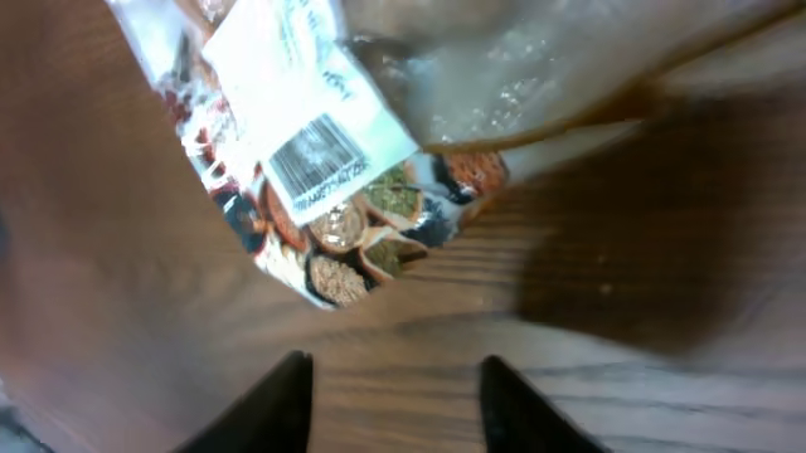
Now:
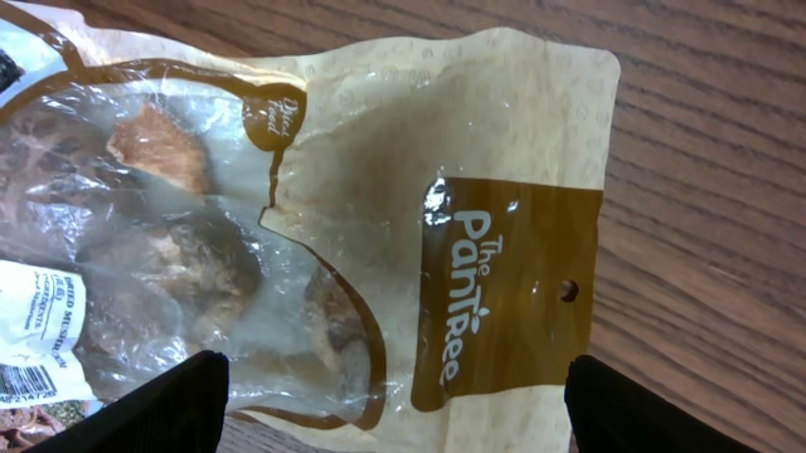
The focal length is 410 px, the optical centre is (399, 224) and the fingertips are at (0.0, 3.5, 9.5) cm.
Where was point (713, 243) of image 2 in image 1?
out of view
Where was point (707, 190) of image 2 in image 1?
out of view
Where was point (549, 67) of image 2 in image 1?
out of view
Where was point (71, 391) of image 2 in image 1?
[382, 149]
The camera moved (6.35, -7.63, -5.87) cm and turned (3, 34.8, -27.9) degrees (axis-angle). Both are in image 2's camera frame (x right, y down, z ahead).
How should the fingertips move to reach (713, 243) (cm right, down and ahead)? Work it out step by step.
In image 1: out of view, so can't triangulate
Depth by eye ≈ 13.7 cm
Right of the camera = (x − centre x) × depth / focal length = (713 − 399) × 13.7 / 410 = 10.5 cm
Down from the camera = (y − centre y) × depth / focal length = (243 − 224) × 13.7 / 410 = 0.6 cm
Offset = (right, down, depth) − fingertips = (10.5, 0.6, 13.7) − (0.0, 3.5, 9.5) = (10.5, -2.9, 4.2) cm
Would closing now pinch that exact spot? no
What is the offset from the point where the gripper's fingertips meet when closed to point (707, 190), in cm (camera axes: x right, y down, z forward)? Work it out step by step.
In image 1: out of view, so can't triangulate
Depth by eye ≈ 13.5 cm
Right of the camera ≈ 10.3 cm
Down from the camera ≈ -1.1 cm
Offset = (right, down, depth) − fingertips = (10.3, -1.1, 13.5) − (0.0, 3.5, 9.5) = (10.3, -4.6, 4.0) cm
Would closing now pinch that exact spot? no
